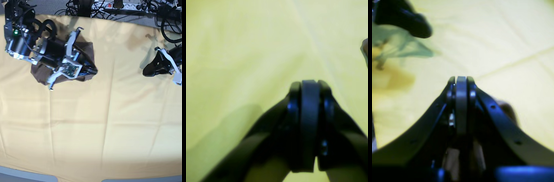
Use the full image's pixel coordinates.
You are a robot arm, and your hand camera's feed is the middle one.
Operator: At what distance from the camera does the spot at pixel (203, 46) appear?
Robot: 185 millimeters
Operator: What's the z-distance of the spot at pixel (267, 95) from the camera?
Robot: 186 millimeters
Operator: Work out how far the spot at pixel (223, 144) is from the camera's viewpoint.
Robot: 159 millimeters
